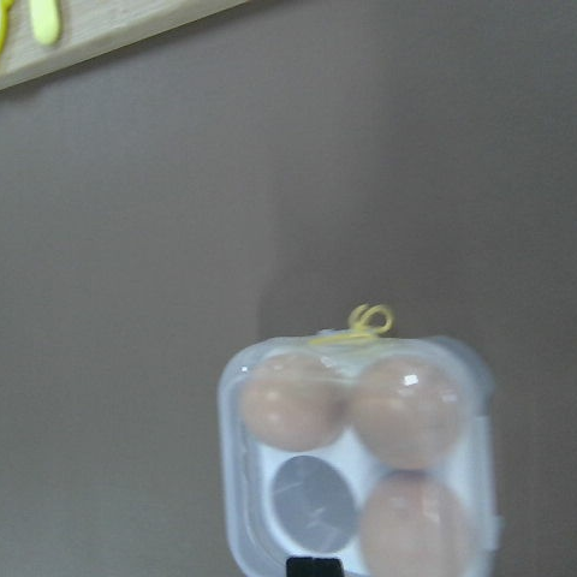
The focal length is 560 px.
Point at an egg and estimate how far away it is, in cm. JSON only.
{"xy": [292, 396], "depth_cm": 23.0}
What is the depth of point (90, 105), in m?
0.36
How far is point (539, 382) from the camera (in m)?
0.22
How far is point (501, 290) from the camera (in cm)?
22.5
